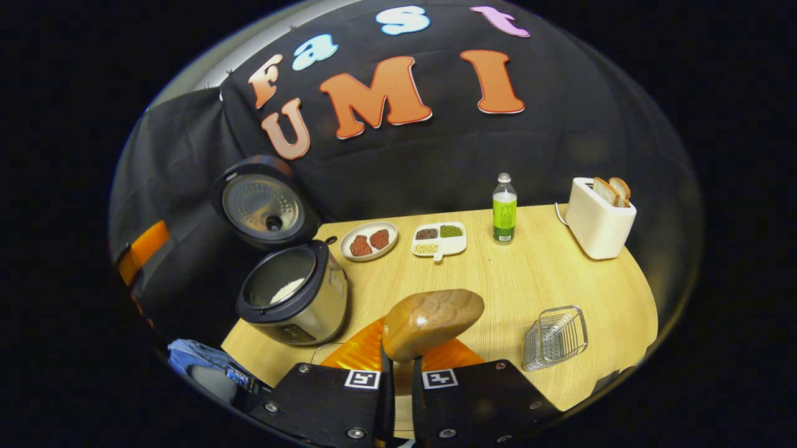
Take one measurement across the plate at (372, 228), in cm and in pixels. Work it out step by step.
Actual size ≈ 20.4 cm
Opposite edges: (340, 251), (397, 232)
Apparent size = √((397 - 340)² + (251 - 232)²) = 60 px
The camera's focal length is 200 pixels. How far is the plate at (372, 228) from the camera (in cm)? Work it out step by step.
Distance = focal length × actual size / apparent size = 200 × 20.4 / 60 = 68.0 cm
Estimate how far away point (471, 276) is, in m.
0.43
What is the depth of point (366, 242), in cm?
64.7
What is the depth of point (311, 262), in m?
0.36
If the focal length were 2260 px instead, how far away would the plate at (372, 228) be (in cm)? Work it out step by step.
Distance = focal length × actual size / apparent size = 2260 × 20.4 / 60 = 768.4 cm
